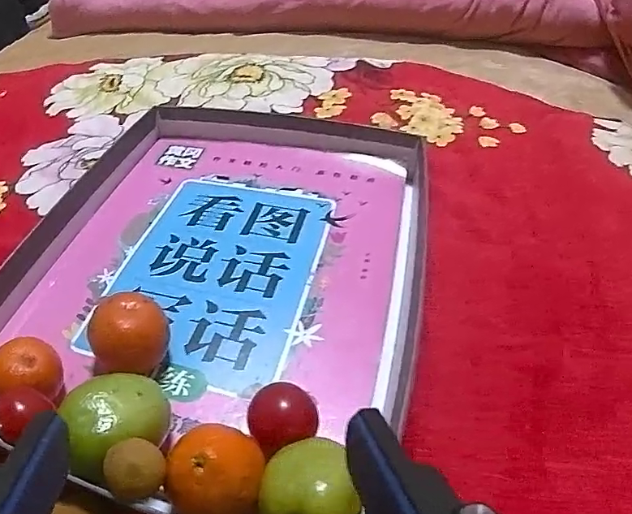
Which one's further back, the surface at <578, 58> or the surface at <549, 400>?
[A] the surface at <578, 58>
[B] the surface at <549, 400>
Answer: [A] the surface at <578, 58>
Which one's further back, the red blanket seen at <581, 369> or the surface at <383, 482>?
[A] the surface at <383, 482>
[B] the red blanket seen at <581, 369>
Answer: [B] the red blanket seen at <581, 369>
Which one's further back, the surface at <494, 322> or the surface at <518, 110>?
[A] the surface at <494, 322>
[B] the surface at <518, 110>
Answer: [B] the surface at <518, 110>
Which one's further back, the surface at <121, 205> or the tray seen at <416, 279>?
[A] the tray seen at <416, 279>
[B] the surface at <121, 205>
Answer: [B] the surface at <121, 205>
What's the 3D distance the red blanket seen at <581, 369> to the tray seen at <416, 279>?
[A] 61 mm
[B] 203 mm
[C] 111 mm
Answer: [C] 111 mm
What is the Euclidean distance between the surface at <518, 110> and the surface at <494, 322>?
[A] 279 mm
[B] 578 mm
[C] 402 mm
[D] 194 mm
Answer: [A] 279 mm
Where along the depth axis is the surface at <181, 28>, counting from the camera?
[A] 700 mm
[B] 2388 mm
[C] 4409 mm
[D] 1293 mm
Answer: [A] 700 mm
